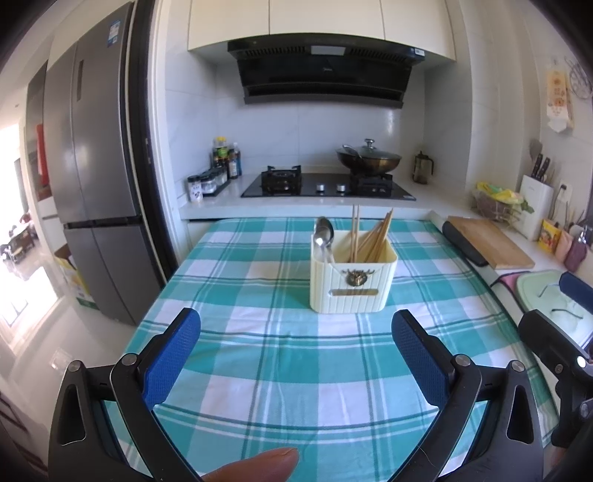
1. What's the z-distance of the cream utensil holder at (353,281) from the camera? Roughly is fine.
401 mm from the camera.
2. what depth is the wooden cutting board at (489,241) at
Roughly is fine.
Looks like 527 mm.
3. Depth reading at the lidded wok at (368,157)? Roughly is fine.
Close to 886 mm.
